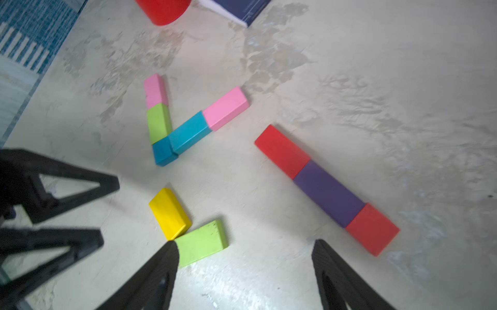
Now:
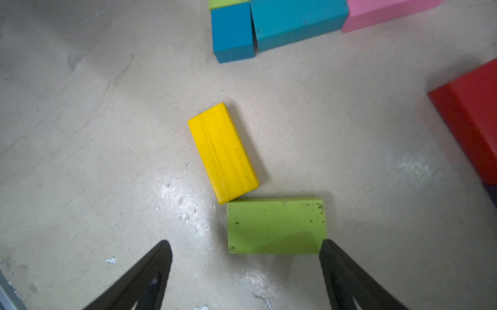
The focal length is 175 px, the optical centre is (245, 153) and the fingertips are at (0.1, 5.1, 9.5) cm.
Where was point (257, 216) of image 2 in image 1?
[187, 241]
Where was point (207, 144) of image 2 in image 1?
[158, 211]
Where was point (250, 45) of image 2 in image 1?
[172, 155]
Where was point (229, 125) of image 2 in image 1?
[167, 198]
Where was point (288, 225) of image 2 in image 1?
[202, 240]
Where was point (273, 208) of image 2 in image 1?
[194, 234]
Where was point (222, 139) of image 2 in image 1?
[165, 205]
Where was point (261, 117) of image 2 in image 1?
[186, 187]
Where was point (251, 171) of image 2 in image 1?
[181, 218]
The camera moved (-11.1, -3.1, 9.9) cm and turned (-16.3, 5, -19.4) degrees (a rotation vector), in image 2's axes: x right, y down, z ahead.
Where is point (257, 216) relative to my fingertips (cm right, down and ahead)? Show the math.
Match in image 1: (187, 241)
Lens distortion: small
Without the rotation = (187, 241) rotated by (16.3, -5, 19.4) degrees = (158, 163)
Disparity in x = 158 − 257 = -99 px
Pixels from centre = 158 − 245 = -87 px
Depth = (focal length × move right − pixels from centre × move ahead) / disparity = (175 × (-11.1) − (-87) × 9.9) / (-99) = (-1942.5 − (-861.3)) / (-99) = -1081.2 / (-99) = 10.9 cm
Right of the camera ≈ 0.7 cm
Down from the camera ≈ 3.7 cm
Offset = (right, down, depth) − fingertips = (0.7, 3.7, 10.9) − (0.1, 5.1, 9.5) = (0.6, -1.4, 1.4) cm
If I closed now, would that point be between the fingertips? no
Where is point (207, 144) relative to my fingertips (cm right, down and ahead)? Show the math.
Match in image 1: (158, 211)
Lens distortion: small
Without the rotation = (158, 211) rotated by (16.3, -5, 19.4) degrees = (135, 127)
Disparity in x = 135 − 207 = -72 px
Pixels from centre = 135 − 245 = -110 px
Depth = (focal length × move right − pixels from centre × move ahead) / disparity = (175 × (-11.1) − (-110) × 9.9) / (-72) = (-1942.5 − (-1089)) / (-72) = -853.5 / (-72) = 11.9 cm
Right of the camera = (x − centre x) × depth / focal length = (207 − 245) × 11.9 / 175 = -2.6 cm
Down from the camera = (y − centre y) × depth / focal length = (144 − 153) × 11.9 / 175 = -0.6 cm
Offset = (right, down, depth) − fingertips = (-2.6, -0.6, 11.9) − (0.1, 5.1, 9.5) = (-2.7, -5.7, 2.4) cm
If I closed now, would that point be between the fingertips? no
